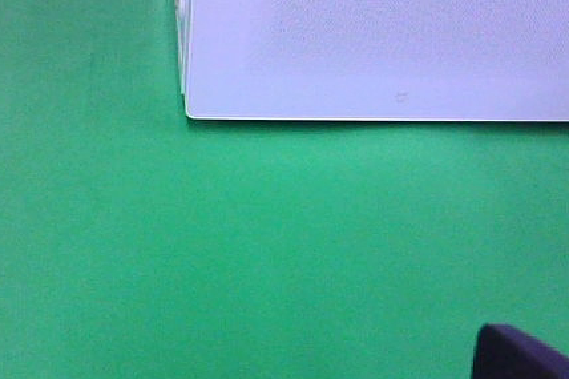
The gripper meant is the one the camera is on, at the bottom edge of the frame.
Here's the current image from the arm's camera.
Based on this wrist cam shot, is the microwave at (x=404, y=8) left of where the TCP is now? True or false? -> false
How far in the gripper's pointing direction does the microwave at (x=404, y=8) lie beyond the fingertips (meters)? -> 0.366 m
